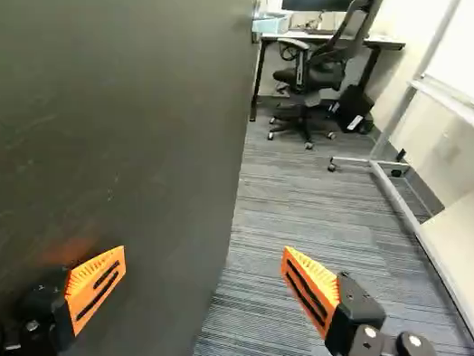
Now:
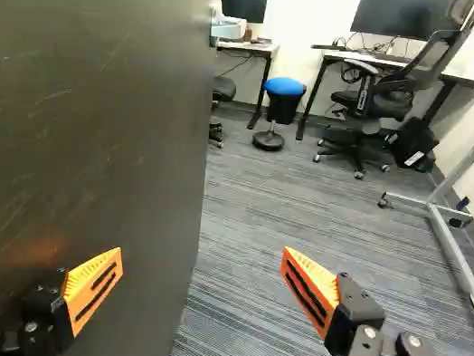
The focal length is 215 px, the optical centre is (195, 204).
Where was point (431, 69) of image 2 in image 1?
[354, 37]
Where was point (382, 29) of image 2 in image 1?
[309, 5]
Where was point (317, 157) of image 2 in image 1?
[271, 134]
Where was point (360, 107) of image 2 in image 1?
[299, 82]
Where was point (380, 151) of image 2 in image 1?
[324, 121]
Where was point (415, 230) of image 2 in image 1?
[362, 186]
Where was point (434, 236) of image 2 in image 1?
[379, 188]
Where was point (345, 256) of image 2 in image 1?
[303, 220]
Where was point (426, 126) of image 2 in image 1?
[362, 91]
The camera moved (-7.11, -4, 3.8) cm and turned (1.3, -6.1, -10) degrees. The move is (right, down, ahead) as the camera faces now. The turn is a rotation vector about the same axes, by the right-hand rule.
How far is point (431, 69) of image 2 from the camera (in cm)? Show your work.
In image 1: (354, 37)
Lens distortion: too large to triangulate
Depth by eye ≈ 134.1 cm
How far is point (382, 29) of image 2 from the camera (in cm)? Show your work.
In image 1: (309, 5)
Lens distortion: too large to triangulate
Depth by eye ≈ 185.0 cm
